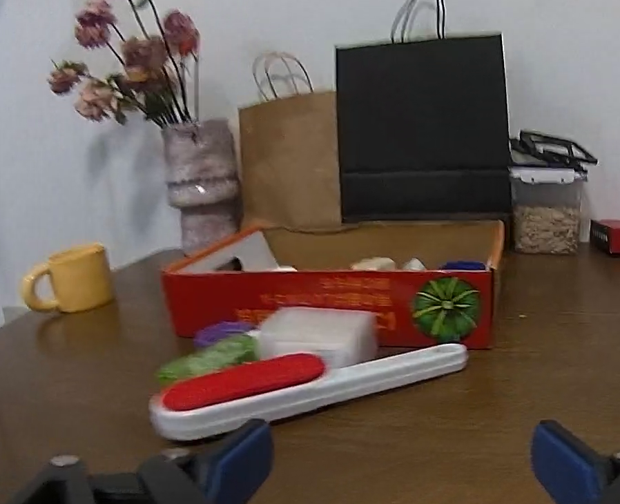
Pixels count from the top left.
- At what distance from the camera does the red cardboard box located at (334, 302) appear, in inches?
= 17.6
- How far away does the fuzzy lint brush located at (299, 385) sit from the point where this was shot, in inches?
= 13.6
- From where this photo was taken, how far away is pixel (282, 52), in inches?
= 34.6
- In terms of distance from the camera, does pixel (29, 51) exceed pixel (322, 368)?
= Yes.
